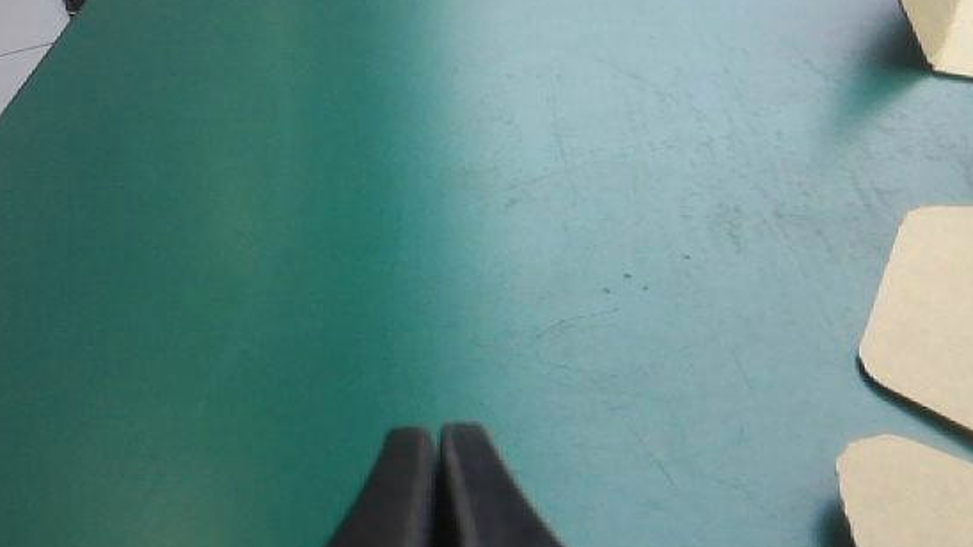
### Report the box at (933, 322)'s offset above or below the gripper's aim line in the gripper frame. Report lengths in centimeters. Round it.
It's 7 centimeters down.

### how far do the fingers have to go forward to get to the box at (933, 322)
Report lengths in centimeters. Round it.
Approx. 20 centimeters.

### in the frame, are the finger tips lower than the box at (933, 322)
Yes.

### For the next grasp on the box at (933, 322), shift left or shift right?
It's right for the box at (933, 322).

